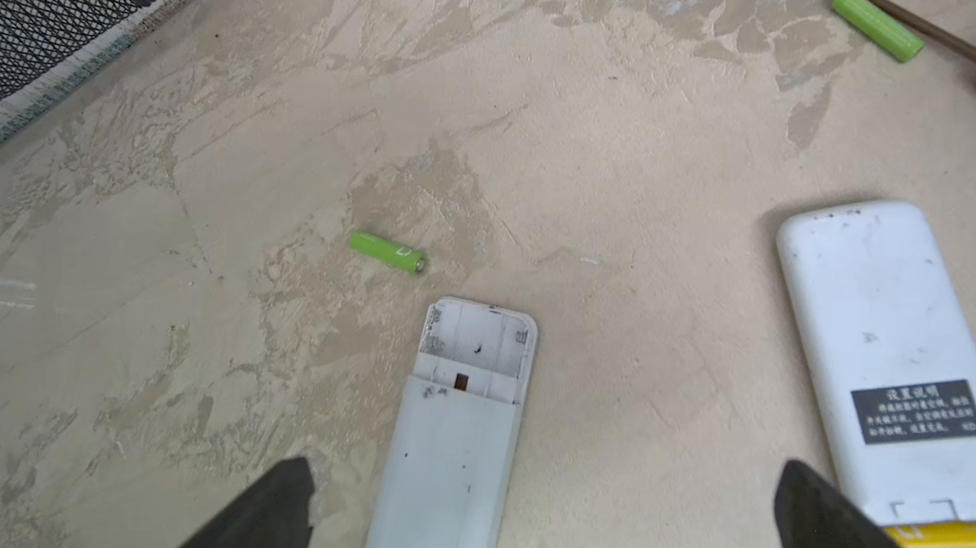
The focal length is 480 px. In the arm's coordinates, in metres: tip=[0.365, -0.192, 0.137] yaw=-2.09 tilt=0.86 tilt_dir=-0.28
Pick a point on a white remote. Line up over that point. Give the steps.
White remote: pixel (882, 333)
Going straight down, the gripper lands at: (609, 446)
Gap right in the image ≈ 0.106 m
Gap up in the image ≈ 0.039 m
Image right, in the arm's axes = (cos(yaw), sin(yaw)) = (cos(-2.09), sin(-2.09)) = (-0.496, -0.868)
Image up, in the arm's axes = (-sin(yaw), cos(yaw)) = (0.868, -0.496)
Move = gap right × image right + gap up × image up = 0.106 × (-0.496, -0.868) + 0.039 × (0.868, -0.496) = (-0.019, -0.111) m
Goal = tip + move = (0.365, -0.192) + (-0.019, -0.111) = (0.346, -0.303) m
Length of the move = √((-0.019)² + (-0.111)²) = 0.113 m
Lined up before the move (within 0.02 m)? 0.113 ≥ 0.02, so no
